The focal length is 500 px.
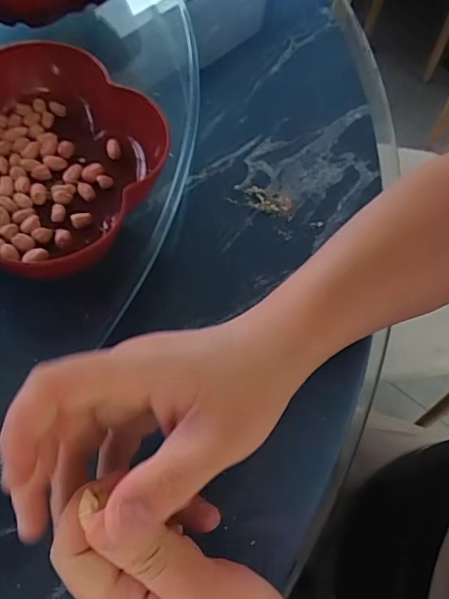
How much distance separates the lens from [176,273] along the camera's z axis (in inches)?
14.44

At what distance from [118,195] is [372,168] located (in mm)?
222

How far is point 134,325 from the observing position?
344mm

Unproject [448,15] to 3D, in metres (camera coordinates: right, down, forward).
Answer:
(0.613, -0.758, 1.614)

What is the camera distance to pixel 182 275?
368mm

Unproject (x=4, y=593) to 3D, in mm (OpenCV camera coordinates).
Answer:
(-121, 162, 240)

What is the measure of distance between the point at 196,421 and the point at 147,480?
0.111 ft

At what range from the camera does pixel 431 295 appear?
335mm

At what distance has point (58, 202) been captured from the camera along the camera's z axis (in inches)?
13.13

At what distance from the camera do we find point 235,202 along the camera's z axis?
1.355 feet

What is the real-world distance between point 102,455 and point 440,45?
5.732 ft

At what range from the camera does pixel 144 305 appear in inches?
13.82

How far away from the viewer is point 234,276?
1.229ft

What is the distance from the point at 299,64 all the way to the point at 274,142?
114mm

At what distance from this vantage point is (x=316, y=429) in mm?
312

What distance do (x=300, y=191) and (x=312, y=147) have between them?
2.10 inches

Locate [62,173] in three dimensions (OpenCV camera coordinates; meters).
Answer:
(-0.113, -0.081, 0.355)
